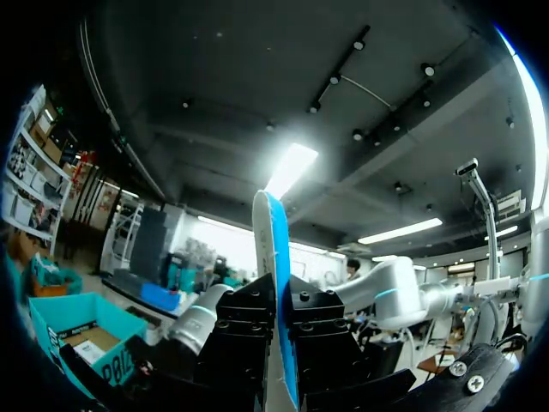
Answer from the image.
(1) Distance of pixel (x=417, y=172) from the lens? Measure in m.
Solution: 2.028 m
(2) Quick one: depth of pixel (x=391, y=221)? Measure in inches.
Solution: 132.2 in
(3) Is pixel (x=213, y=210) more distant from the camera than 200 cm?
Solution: Yes
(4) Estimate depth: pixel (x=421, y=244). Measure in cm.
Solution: 421.1 cm
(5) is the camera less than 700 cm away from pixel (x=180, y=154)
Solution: Yes
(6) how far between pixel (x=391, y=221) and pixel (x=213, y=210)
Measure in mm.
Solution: 4148 mm
